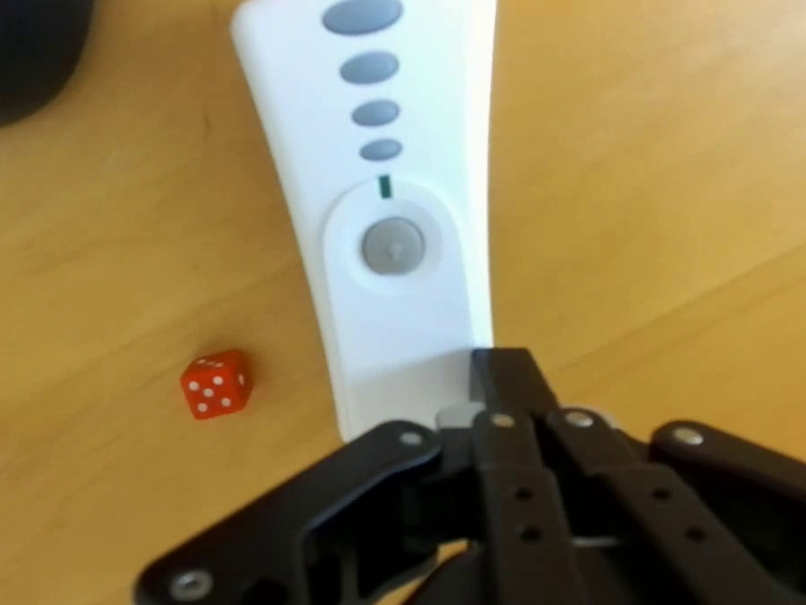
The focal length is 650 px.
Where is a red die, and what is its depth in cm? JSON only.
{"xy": [217, 385], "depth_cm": 19.7}
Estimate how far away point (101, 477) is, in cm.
22.3
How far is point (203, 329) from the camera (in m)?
0.20
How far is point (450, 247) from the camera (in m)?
0.16
